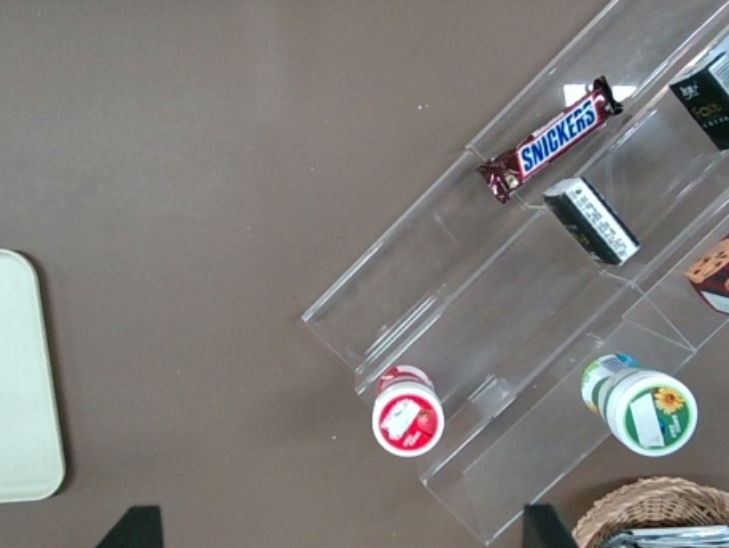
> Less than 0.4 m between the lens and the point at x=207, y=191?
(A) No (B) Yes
A
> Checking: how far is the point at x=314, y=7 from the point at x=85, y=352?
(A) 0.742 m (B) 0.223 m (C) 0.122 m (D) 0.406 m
D
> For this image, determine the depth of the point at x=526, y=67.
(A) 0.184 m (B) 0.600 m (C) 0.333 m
B
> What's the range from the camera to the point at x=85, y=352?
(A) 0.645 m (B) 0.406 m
A
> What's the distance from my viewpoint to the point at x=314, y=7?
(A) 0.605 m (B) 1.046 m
A
